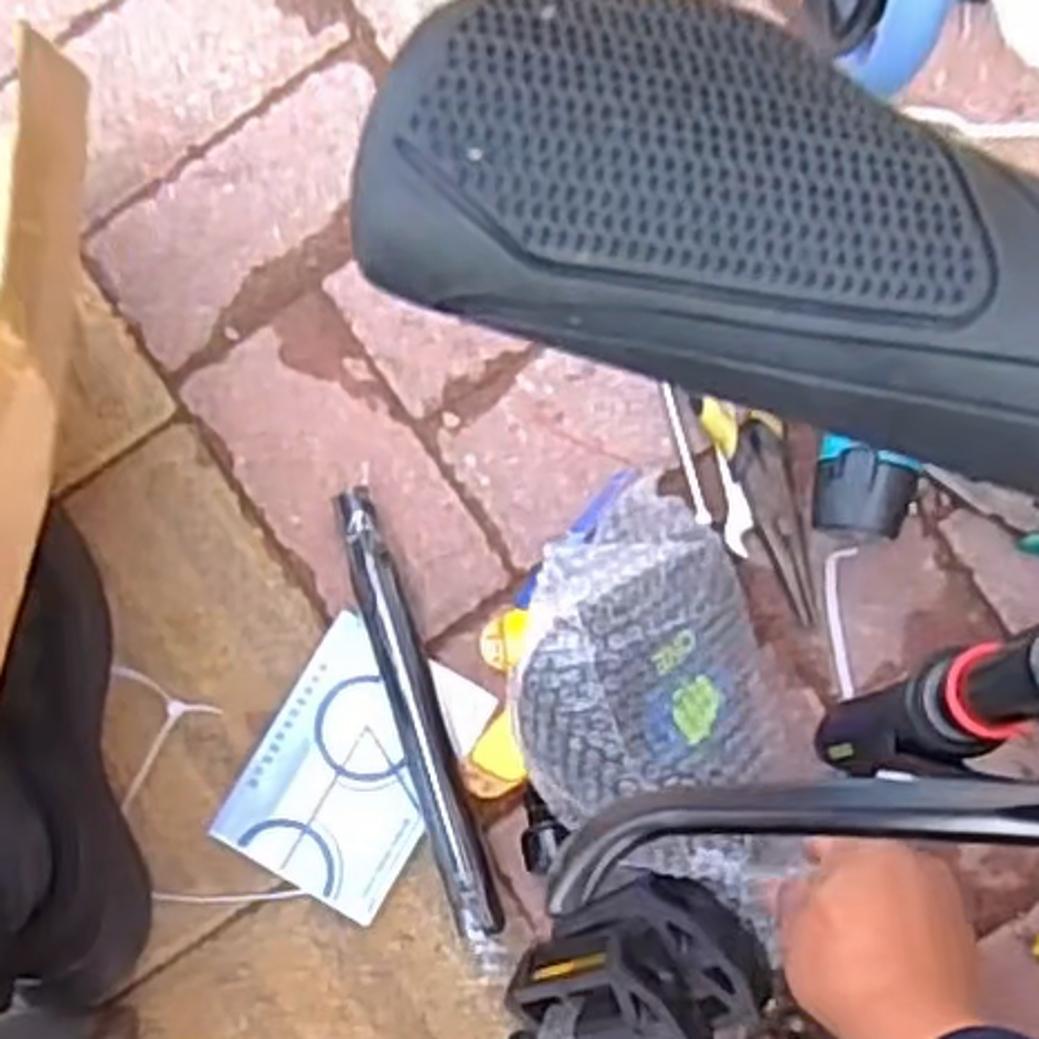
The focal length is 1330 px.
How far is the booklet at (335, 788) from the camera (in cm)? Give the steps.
Opposite edges: (436, 663), (298, 895)
Physical span ≈ 14.8 cm
Span in the image = sqrt((436 - 298)^2 + (895 - 663)^2) = 270 px
Depth = focal length * physical span / span in the image = 1330 * 14.8 / 270 = 72.9 cm
